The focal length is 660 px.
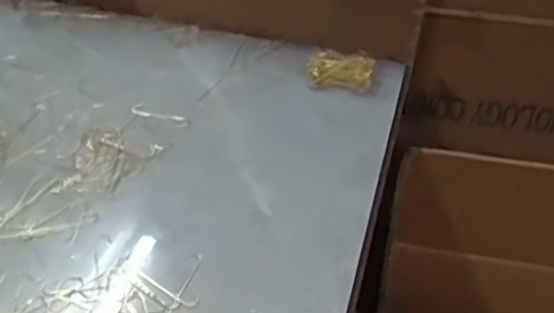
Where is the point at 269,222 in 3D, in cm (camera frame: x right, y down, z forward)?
(-0.6, 5.5, 55.6)

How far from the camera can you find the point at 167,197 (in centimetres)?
56.2

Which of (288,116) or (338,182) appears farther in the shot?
(288,116)

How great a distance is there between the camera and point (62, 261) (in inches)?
19.84

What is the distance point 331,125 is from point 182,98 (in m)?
0.155

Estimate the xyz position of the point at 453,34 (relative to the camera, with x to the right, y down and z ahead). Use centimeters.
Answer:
(21.3, -14.7, 79.1)

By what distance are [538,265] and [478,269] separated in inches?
2.95

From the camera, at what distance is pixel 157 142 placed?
2.045 feet

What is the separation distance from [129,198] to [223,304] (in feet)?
0.456

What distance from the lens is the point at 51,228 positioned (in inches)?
20.88

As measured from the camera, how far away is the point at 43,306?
470mm

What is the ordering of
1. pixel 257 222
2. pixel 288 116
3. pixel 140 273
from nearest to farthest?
pixel 140 273 < pixel 257 222 < pixel 288 116

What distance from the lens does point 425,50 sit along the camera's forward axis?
0.815 metres

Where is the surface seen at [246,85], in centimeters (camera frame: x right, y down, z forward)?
(-3.3, -7.7, 71.8)

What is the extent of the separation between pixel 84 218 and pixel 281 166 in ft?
0.585

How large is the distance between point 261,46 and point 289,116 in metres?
0.140

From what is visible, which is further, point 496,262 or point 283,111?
point 496,262

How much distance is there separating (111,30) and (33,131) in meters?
0.204

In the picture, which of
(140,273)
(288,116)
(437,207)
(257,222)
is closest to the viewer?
(140,273)

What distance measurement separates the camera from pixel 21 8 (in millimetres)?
839

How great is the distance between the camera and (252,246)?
1.737 ft

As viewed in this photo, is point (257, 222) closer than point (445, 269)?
Yes

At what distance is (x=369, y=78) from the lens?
72.0 centimetres
